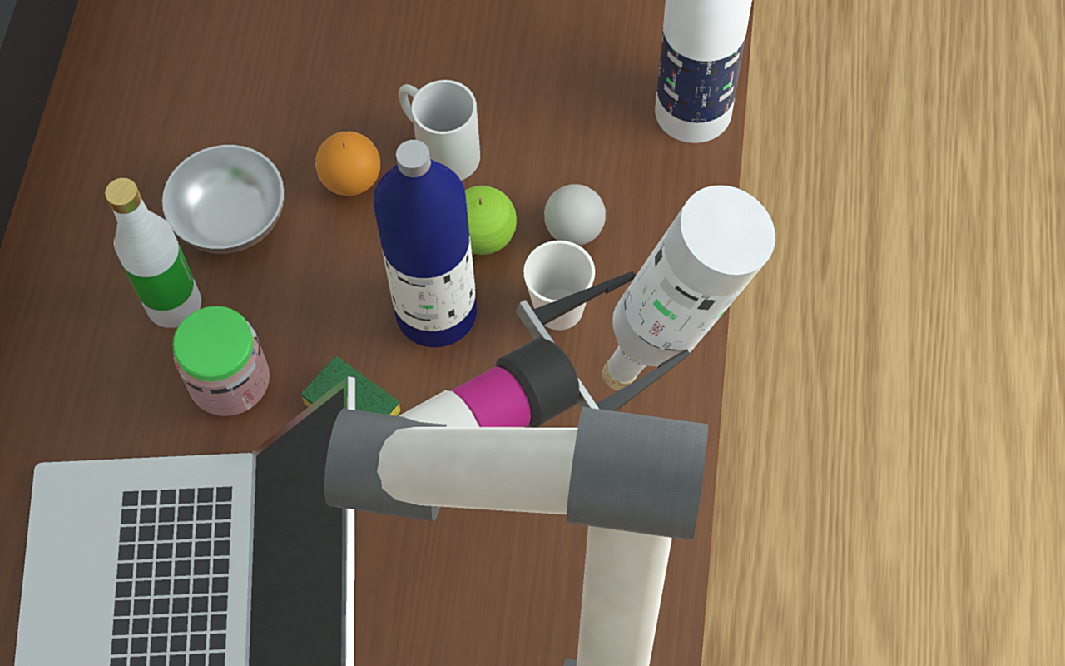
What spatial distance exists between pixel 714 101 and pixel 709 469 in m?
0.41

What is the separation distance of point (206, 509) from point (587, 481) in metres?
0.70

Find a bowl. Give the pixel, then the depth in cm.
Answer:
(224, 198), 176.8 cm

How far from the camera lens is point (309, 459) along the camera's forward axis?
1.50m

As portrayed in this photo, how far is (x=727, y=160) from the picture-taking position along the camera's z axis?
178.7 cm

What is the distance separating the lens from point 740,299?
2.53m

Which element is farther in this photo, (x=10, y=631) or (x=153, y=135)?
(x=153, y=135)

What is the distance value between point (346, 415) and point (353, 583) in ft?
0.77

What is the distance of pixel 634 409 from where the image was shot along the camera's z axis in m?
1.65

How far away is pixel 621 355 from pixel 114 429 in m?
0.57

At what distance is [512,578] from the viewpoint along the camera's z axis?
1573 mm

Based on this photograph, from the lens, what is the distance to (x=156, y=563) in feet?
5.16

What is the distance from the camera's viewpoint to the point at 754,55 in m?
2.74

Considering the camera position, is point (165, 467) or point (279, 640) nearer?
point (279, 640)

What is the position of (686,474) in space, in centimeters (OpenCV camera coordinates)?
(9.7, 8.9, 99.6)

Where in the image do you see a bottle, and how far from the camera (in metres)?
(151,257), 1.574 metres

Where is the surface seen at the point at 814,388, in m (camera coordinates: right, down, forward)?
(0.439, 0.086, 2.457)

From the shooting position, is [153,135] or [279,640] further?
[153,135]

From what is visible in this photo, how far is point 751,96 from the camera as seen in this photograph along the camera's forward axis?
2.70 meters
